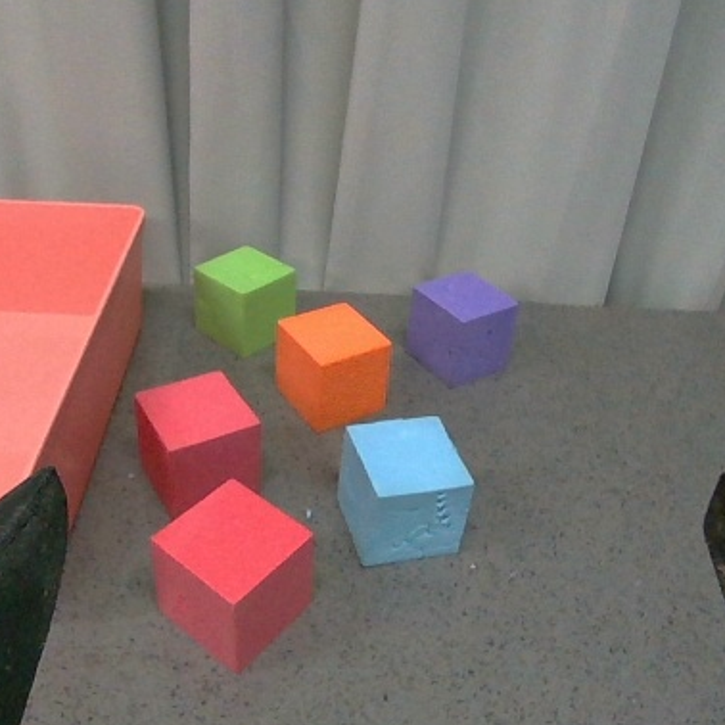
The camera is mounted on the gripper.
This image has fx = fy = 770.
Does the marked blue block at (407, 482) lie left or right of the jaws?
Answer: Going by the photo, right.
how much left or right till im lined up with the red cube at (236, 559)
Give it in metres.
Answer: Around 0.05 m to the left.
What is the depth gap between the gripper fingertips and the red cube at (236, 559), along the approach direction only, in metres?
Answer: The red cube at (236, 559): 0.20 m.
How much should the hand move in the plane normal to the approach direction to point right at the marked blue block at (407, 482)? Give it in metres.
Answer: Move 0.04 m to the right and 0.21 m down.
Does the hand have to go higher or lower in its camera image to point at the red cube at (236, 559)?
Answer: The answer is down.
